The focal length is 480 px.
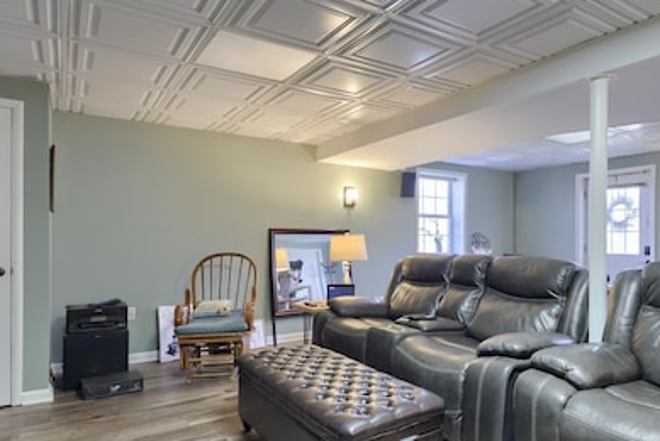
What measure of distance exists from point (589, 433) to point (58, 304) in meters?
4.50

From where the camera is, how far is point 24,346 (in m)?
3.74

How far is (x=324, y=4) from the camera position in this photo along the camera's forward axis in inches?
94.2

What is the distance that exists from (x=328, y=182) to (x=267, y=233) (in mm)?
991

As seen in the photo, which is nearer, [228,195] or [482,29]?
[482,29]

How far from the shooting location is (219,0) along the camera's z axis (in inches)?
96.3

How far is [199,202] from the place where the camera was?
5.19 metres

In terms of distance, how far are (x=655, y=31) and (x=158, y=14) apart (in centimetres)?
257

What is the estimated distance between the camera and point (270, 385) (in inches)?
98.5

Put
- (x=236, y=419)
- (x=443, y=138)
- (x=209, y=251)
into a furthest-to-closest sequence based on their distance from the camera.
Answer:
(x=209, y=251) → (x=443, y=138) → (x=236, y=419)

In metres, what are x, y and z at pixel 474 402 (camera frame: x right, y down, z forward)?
(0.76, 0.96, 2.38)

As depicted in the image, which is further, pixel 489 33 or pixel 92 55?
pixel 92 55

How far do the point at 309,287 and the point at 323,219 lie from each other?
837mm

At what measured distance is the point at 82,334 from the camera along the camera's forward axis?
161 inches

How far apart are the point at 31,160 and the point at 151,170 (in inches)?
50.4

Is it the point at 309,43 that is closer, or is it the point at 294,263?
the point at 309,43

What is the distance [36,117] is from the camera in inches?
150

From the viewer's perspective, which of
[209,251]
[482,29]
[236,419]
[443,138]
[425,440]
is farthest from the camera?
[209,251]

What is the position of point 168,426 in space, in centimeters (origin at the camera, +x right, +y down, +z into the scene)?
(-100, 132, 316)

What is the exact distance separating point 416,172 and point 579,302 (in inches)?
159

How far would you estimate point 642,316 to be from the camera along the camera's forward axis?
7.19 ft

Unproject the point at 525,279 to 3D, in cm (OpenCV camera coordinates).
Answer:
(133, 40, 306)

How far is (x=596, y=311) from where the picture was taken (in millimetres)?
2626
